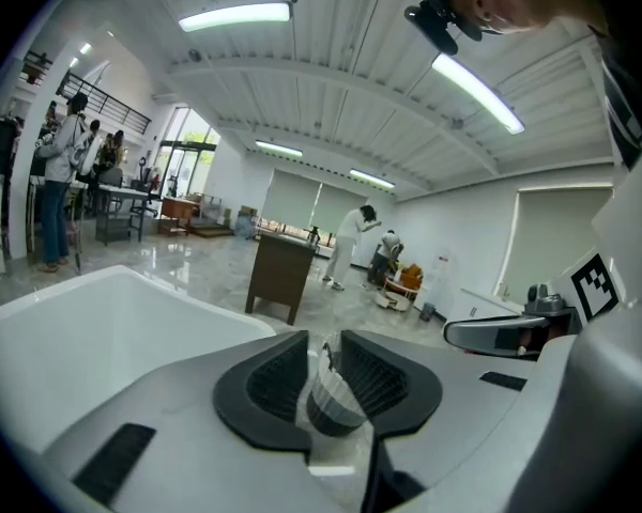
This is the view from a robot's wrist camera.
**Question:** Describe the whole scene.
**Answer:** A wide-angle view shows a bright, white-walled room with a shiny floor and long ceiling lights. Black gripper jaws are in the foreground, with a white tub-like surface to the left and a black-and-white square marker to the right. Several people stand in the background near tables and brown furniture, and a balcony with a railing is at the upper left.

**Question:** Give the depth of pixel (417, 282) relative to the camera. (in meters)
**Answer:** 3.27m.

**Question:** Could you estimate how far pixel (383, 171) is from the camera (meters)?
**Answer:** 3.39m.

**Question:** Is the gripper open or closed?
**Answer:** Partly open, around an object

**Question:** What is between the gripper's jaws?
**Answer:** A ridged, cup-like object

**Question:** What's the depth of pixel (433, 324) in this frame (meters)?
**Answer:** 2.29m.

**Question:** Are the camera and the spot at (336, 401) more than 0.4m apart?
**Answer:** Yes.

